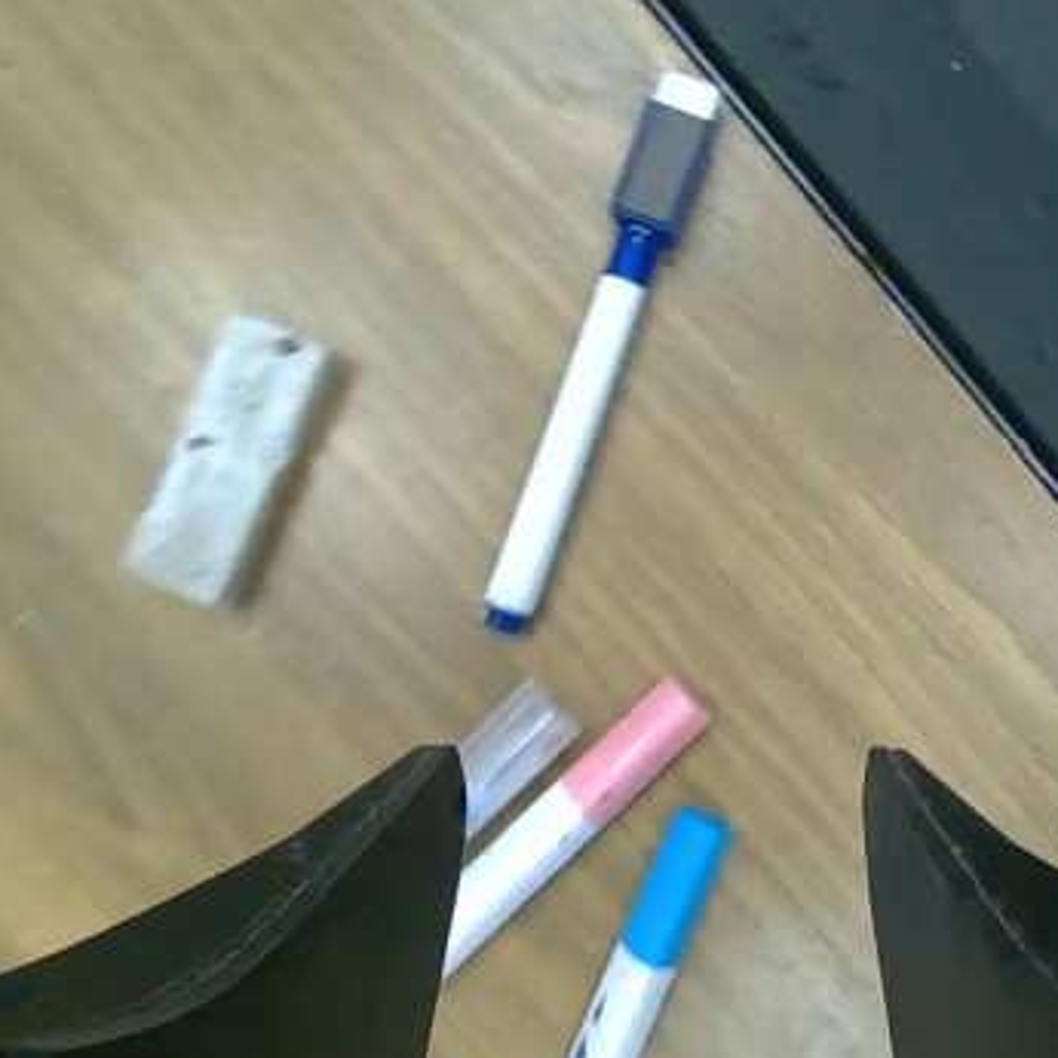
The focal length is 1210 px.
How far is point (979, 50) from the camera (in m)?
0.233
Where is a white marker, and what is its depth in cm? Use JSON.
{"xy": [682, 118], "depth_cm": 22.5}
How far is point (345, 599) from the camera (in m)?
0.238
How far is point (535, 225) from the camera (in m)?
0.234
